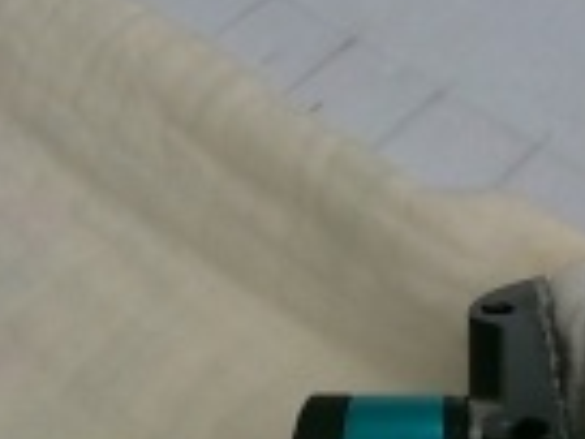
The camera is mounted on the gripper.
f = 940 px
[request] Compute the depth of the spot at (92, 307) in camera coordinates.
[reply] 13.7 centimetres
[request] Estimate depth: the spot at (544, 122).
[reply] 14.3 centimetres
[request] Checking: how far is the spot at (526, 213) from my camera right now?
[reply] 12.1 centimetres
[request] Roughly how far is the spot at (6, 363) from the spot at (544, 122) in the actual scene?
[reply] 8.5 centimetres
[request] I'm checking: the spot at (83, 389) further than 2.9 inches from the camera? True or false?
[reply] true
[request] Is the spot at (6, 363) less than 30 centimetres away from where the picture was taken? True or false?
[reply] true
